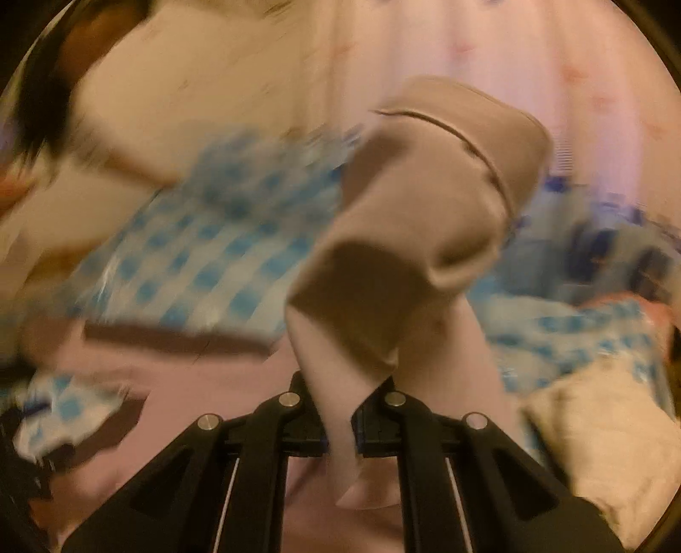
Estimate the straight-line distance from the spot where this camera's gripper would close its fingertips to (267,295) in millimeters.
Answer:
520

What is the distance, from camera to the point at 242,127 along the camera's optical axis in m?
1.022

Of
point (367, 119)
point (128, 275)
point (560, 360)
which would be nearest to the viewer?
point (560, 360)

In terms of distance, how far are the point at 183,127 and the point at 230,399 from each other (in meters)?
1.035

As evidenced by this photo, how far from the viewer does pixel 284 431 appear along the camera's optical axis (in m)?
0.066

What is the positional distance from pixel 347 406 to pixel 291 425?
0.018 m

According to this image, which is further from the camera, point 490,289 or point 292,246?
point 292,246

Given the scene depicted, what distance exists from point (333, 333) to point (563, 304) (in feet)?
2.563

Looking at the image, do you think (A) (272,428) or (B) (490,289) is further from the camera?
(B) (490,289)

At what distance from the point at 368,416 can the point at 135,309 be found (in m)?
0.654

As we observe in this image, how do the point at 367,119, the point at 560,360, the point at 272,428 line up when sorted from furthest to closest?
the point at 367,119 > the point at 560,360 > the point at 272,428

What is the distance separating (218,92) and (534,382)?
1.457m

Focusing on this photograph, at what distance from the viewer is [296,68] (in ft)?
2.978

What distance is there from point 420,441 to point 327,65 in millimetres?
1015

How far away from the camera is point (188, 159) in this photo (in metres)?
0.855

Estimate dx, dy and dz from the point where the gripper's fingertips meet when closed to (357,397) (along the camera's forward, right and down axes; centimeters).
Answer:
(-5.3, 0.4, -0.1)

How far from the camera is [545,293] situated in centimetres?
62.2

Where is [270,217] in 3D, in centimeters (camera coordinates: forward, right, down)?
(78.0, -22.1, -20.6)

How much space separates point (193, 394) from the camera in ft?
1.000

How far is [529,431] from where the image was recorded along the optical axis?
1.011 ft

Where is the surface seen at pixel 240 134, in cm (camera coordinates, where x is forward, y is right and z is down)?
(102.5, -47.1, -69.9)

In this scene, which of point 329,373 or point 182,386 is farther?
point 182,386

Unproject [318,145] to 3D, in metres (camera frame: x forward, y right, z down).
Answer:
(0.797, -0.076, -0.466)

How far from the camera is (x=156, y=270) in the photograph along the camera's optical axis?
0.567 metres

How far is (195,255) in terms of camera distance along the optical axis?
62.3cm

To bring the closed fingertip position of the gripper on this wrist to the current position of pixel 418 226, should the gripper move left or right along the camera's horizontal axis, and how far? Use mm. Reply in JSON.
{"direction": "right", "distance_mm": 20}

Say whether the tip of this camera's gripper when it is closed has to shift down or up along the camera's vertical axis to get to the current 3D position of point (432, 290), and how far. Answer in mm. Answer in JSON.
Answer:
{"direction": "up", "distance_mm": 35}
